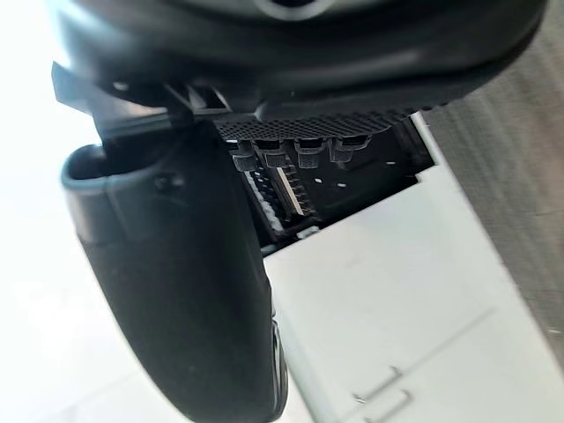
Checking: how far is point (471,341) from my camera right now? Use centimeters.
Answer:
81.3 centimetres.
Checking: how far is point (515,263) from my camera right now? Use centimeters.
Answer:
78.9 centimetres.
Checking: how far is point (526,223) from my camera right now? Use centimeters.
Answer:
72.3 centimetres.
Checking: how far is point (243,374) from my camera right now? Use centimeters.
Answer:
6.4 centimetres.
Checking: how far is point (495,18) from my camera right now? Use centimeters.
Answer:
4.4 centimetres.
